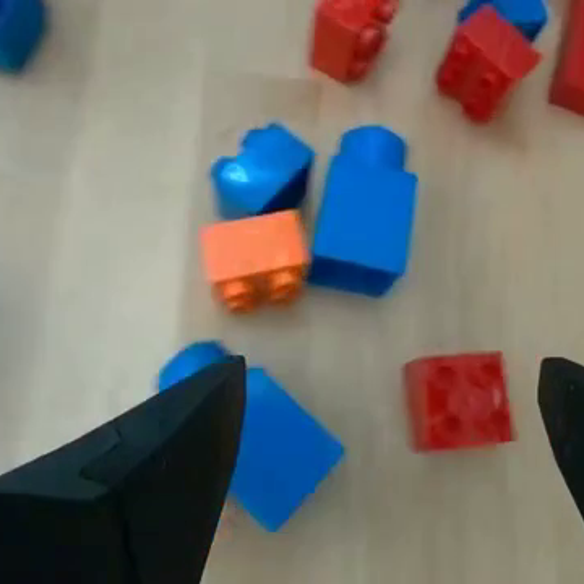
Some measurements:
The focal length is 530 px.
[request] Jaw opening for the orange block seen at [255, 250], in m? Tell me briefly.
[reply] 0.033 meters wide.
